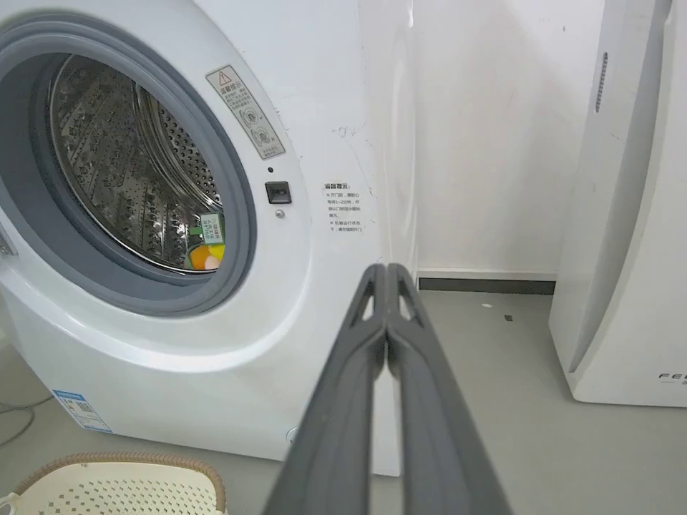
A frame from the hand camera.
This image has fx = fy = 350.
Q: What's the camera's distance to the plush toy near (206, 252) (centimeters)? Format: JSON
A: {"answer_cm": 59.5}
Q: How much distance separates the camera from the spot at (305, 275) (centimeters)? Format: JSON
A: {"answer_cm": 38.5}
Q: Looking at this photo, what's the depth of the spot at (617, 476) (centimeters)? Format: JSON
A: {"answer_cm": 48.9}
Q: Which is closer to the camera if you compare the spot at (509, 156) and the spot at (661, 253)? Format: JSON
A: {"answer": "spot at (661, 253)"}
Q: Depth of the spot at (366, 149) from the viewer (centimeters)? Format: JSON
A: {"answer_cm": 28.2}
